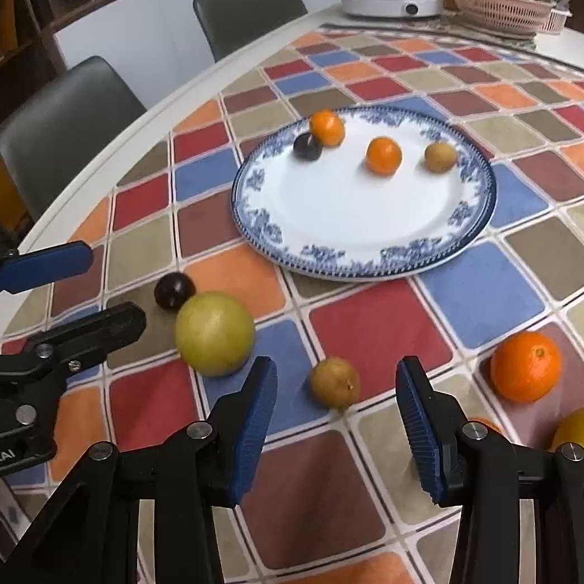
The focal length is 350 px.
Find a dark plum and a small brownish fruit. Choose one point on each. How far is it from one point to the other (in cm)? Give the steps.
Dark plum: at (174, 289), depth ≈ 21.4 cm
Small brownish fruit: at (335, 383), depth ≈ 16.7 cm
Difference in the image plane ≈ 11.7 cm
Depth difference = 21.4 - 16.7 = 4.7 cm
Total distance = sqrt(difference in the image plane^2 + depth difference^2) = sqrt(11.7^2 + 4.7^2) = 12.6 cm
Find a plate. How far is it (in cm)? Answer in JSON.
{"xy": [364, 222], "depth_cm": 25.5}
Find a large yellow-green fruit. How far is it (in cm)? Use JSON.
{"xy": [215, 333], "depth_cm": 17.5}
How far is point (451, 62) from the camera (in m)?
0.444
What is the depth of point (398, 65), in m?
0.441
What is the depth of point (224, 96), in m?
0.435
